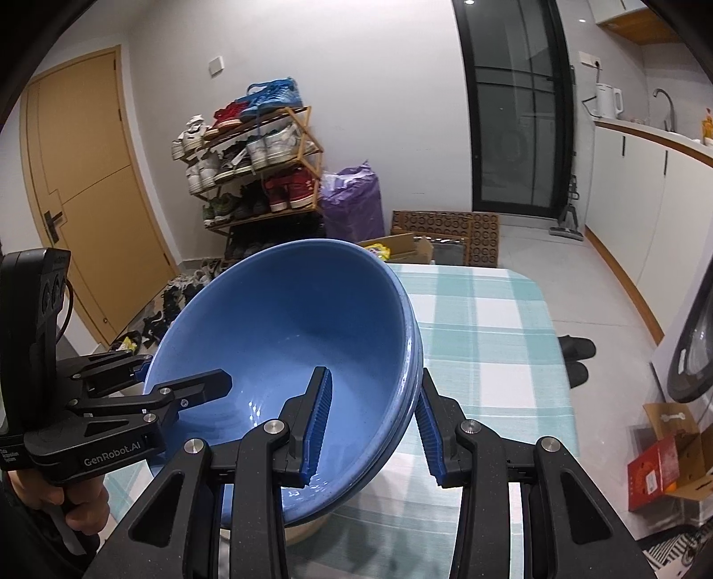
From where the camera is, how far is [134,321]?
146.3cm

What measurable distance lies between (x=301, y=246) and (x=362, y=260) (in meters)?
0.047

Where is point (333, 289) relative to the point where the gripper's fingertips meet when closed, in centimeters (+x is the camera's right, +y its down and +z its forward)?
(-2.4, -4.9, 4.5)

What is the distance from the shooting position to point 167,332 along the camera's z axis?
15.2 centimetres

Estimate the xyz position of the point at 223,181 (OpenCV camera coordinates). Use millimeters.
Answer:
(-645, -563, 993)

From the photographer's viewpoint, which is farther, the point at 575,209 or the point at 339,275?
the point at 575,209

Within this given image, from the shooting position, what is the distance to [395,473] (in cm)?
26.1

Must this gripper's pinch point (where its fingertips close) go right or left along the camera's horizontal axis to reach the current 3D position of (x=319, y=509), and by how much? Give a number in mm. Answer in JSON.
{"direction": "left", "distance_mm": 17}

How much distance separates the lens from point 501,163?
4.821ft

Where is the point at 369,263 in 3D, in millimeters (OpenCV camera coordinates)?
(0, -24, 144)

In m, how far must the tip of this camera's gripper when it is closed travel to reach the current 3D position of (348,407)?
0.038

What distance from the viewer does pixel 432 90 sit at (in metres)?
0.820

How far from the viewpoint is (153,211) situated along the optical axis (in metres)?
1.524

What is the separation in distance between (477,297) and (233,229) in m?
1.411

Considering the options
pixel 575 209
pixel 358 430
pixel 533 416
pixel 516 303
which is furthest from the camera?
pixel 575 209

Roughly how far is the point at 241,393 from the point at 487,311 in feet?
1.306

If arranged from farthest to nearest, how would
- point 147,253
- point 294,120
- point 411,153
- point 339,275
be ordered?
point 147,253
point 411,153
point 294,120
point 339,275

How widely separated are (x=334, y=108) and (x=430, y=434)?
50.14 inches

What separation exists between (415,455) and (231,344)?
22.8 centimetres

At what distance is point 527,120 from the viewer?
1207 mm

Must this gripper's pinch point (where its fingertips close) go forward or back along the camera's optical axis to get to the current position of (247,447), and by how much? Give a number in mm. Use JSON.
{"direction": "back", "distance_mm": 64}

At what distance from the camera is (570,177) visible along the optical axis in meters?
1.292

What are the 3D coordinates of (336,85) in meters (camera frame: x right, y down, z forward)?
(-0.141, -0.956, 0.879)

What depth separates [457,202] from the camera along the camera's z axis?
1.124 m

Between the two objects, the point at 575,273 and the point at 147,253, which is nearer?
the point at 575,273

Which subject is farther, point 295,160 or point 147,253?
point 147,253

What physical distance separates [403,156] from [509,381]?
3.429 ft
